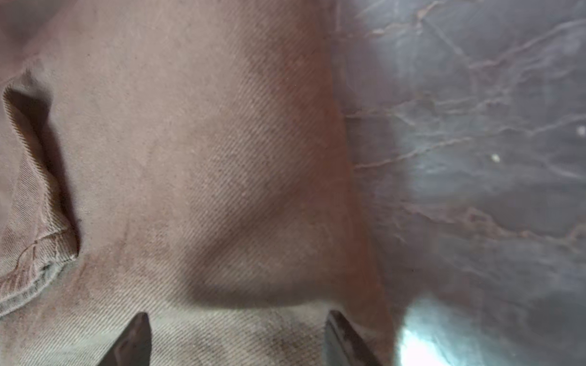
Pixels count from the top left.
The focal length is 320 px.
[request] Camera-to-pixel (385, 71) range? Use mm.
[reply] 112
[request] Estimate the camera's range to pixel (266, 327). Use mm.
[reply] 114
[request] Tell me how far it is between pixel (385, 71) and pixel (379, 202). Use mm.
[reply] 41
